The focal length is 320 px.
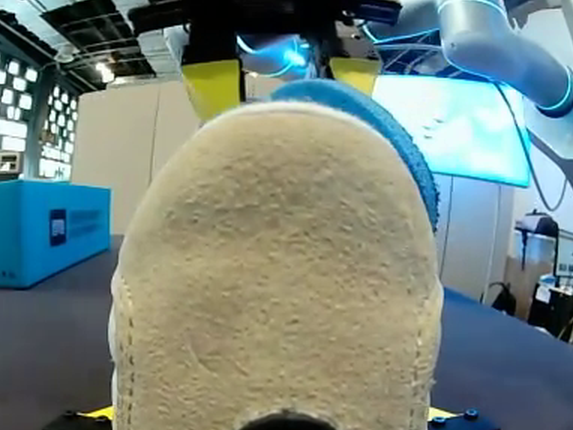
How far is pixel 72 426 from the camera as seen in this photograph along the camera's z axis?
53mm

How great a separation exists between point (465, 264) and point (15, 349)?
2.826m

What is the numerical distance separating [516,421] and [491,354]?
0.367 ft

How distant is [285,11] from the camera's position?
0.138 m

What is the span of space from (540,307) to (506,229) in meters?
0.847

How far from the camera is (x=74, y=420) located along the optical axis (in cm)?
5.7

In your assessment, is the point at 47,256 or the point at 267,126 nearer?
the point at 267,126

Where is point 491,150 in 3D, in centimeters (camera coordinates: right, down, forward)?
(123.5, -45.3, 162.4)

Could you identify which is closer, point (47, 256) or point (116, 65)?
point (47, 256)

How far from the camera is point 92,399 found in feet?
0.424

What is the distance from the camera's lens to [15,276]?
0.291 metres

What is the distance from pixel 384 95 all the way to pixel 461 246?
4.520 ft

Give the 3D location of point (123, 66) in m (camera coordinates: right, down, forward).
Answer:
(-3.186, -3.197, 5.366)

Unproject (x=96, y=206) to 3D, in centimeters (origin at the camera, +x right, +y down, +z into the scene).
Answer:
(-38.1, -3.4, 56.3)

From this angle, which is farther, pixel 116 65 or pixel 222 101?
pixel 116 65

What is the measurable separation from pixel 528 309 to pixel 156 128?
3.389m

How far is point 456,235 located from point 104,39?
6395 mm

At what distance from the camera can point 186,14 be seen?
0.433ft

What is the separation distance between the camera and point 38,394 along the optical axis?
0.117 m

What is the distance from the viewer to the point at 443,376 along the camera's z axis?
189mm

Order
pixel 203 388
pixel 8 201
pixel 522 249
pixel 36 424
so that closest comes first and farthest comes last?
pixel 203 388, pixel 36 424, pixel 8 201, pixel 522 249

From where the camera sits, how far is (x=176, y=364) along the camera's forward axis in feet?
0.143

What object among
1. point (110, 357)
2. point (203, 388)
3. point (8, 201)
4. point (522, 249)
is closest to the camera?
point (203, 388)
